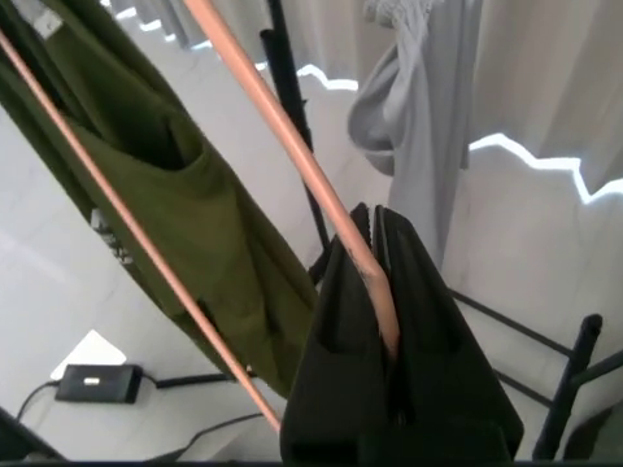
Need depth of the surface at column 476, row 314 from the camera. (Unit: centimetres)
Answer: 111.5 centimetres
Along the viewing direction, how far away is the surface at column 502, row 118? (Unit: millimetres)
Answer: 1279 millimetres
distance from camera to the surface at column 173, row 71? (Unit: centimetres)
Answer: 183.4 centimetres
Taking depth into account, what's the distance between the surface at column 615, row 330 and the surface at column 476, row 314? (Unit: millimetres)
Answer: 356 millimetres
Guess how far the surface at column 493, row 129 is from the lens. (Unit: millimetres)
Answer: 1324 millimetres
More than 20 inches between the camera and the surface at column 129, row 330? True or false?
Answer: true
